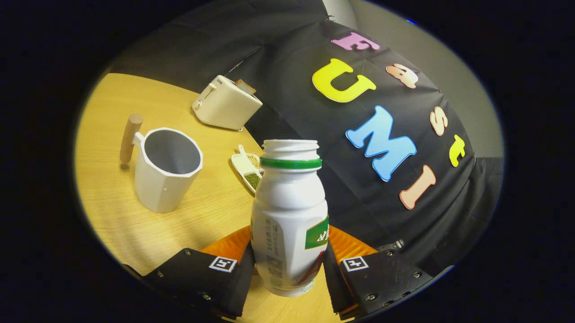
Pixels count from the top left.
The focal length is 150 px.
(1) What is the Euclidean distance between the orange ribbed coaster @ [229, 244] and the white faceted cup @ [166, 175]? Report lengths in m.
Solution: 0.093 metres
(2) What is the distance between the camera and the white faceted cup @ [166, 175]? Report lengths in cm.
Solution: 10.2 centimetres
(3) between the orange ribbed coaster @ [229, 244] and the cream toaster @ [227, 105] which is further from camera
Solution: the cream toaster
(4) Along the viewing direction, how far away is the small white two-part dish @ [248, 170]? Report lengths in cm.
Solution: 42.2 centimetres
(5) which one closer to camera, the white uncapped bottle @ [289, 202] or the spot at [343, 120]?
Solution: the white uncapped bottle @ [289, 202]
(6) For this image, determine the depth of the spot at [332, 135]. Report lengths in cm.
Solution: 68.8 centimetres
